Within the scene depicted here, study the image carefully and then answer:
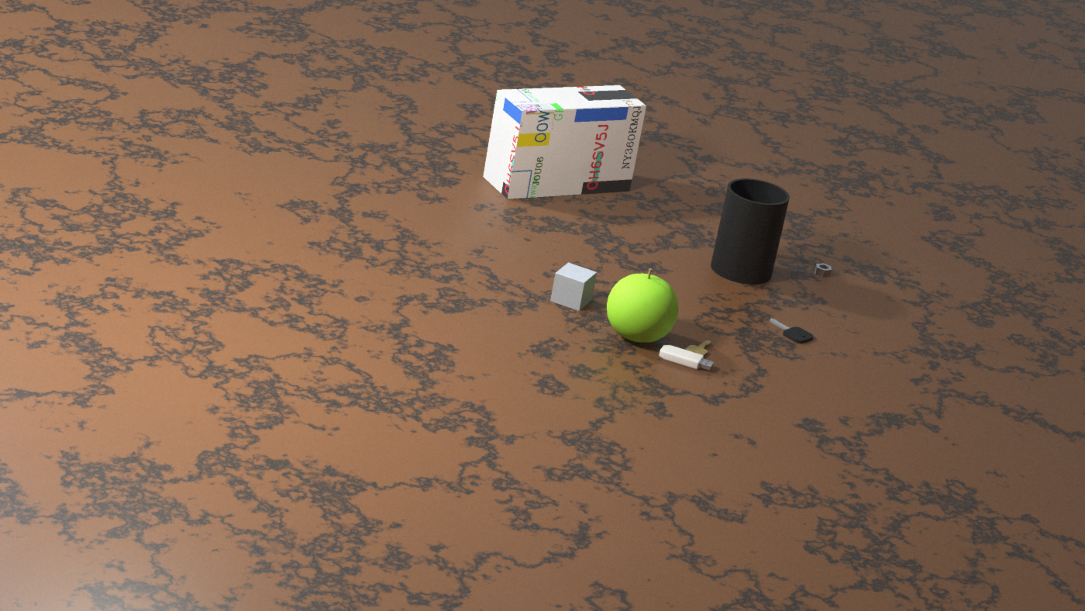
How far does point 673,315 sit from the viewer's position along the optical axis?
7.089 feet

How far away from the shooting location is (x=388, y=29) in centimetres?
288.3

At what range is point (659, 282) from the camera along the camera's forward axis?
2164 millimetres

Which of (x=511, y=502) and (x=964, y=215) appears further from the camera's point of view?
(x=964, y=215)

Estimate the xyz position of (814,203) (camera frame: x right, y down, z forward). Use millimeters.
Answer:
(316, -119, 2582)

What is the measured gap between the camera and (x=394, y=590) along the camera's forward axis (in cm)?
172.7

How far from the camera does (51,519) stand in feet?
5.702

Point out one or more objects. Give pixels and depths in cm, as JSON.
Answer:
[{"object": "key", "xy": [793, 333], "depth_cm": 225.2}, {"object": "box", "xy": [563, 141], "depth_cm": 244.7}]

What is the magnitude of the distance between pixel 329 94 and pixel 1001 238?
808 mm

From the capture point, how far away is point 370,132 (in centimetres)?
255.7

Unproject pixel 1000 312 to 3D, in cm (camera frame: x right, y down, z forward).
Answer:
(49.2, 0.7, 239.0)

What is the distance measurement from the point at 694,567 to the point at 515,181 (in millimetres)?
725

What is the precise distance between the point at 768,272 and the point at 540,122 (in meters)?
0.299

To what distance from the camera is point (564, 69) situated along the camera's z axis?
285.6 cm

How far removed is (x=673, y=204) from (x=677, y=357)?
398 millimetres

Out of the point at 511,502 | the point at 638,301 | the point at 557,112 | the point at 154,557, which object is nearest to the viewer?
the point at 154,557

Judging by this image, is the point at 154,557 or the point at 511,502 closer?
the point at 154,557

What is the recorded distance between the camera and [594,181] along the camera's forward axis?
8.182 ft
